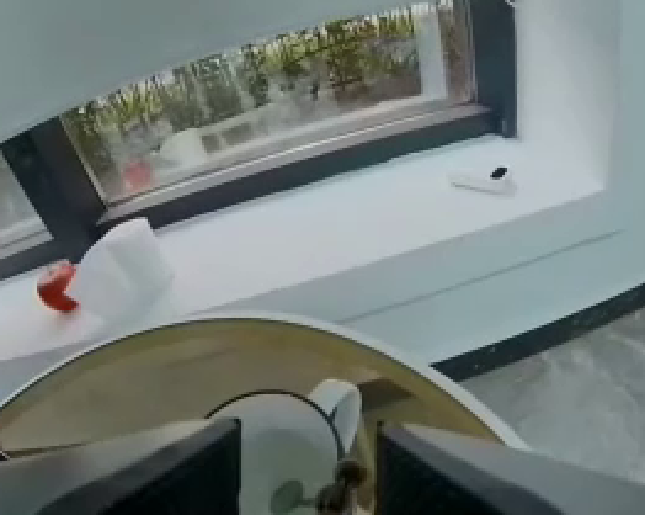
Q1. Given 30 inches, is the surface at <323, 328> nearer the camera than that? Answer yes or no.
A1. Yes

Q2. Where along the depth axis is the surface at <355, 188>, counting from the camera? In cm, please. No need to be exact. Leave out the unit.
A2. 67

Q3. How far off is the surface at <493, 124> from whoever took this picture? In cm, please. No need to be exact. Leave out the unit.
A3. 70

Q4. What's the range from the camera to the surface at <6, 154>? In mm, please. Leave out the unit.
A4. 542

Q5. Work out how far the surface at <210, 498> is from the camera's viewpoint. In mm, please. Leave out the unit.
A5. 79

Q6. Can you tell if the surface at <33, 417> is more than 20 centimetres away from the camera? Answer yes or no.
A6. Yes

